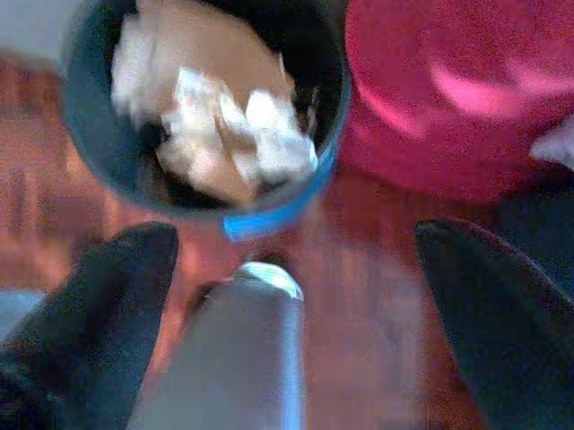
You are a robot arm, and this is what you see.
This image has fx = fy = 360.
Is it point column 213, row 63 or point column 133, row 253 that's farther from the camera?
Answer: point column 213, row 63
Can you tell how far point column 335, row 136 is from the camera (inches)?
Answer: 13.9
Depth estimate for point column 479, row 244, please. (in inches)
Answer: 3.1
